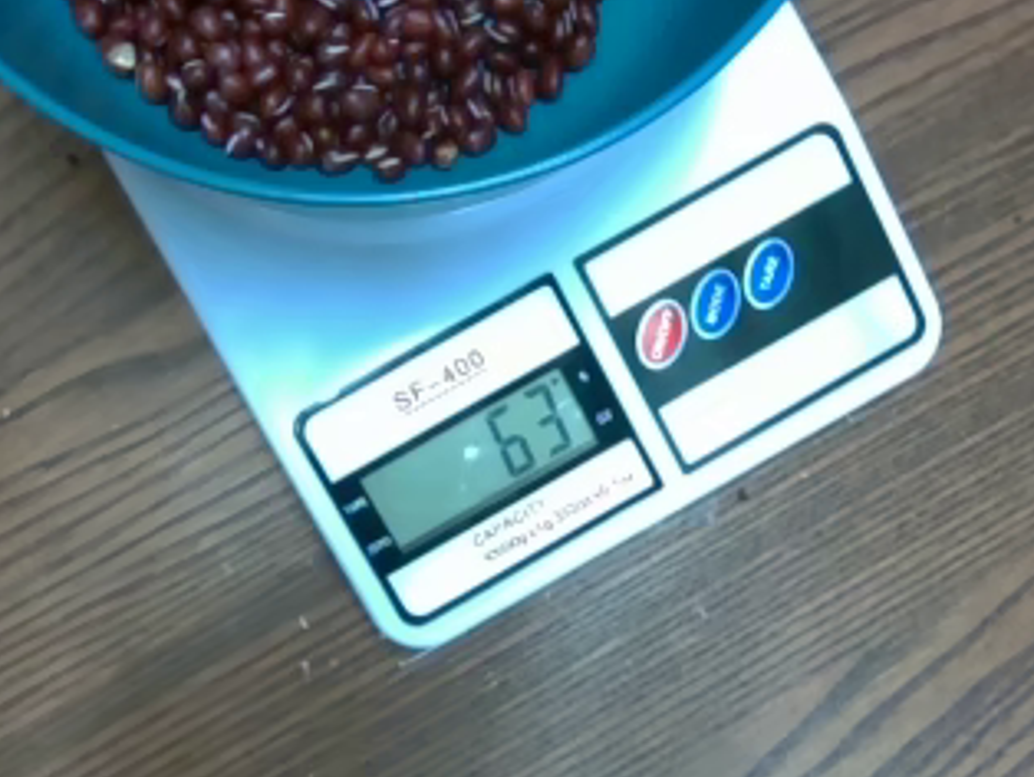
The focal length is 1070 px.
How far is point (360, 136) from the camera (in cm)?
21.1
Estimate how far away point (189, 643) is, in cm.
25.8
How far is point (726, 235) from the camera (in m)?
0.243
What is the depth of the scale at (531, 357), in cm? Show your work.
Real size: about 15.1 cm
Edge pixels: (257, 413), (839, 91)
Size in the image = sqrt((839 - 257)^2 + (413 - 91)^2) = 665 px
Distance = focal length * real size / size in the image = 1070 * 15.1 / 665 = 24.3 cm
